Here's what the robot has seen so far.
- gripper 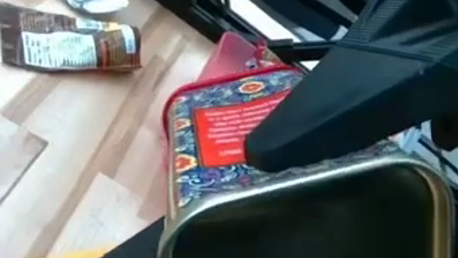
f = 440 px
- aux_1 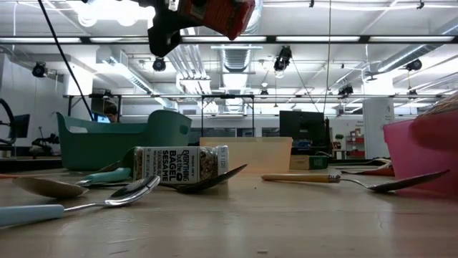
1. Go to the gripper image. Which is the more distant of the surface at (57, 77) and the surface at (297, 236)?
surface at (57, 77)
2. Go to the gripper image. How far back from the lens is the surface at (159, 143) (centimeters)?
43
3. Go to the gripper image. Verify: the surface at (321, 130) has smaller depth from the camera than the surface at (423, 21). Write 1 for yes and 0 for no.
1
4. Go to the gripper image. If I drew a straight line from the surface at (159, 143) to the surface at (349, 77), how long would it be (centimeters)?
36
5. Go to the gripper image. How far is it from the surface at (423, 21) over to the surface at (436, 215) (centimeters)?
5
